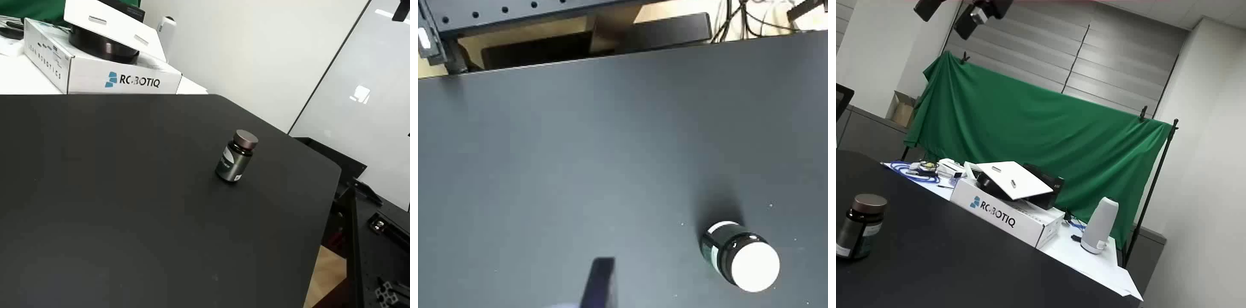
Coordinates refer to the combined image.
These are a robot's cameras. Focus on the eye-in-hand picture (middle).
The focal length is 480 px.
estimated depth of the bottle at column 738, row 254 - 51.0 cm
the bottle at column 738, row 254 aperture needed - 6.0 cm
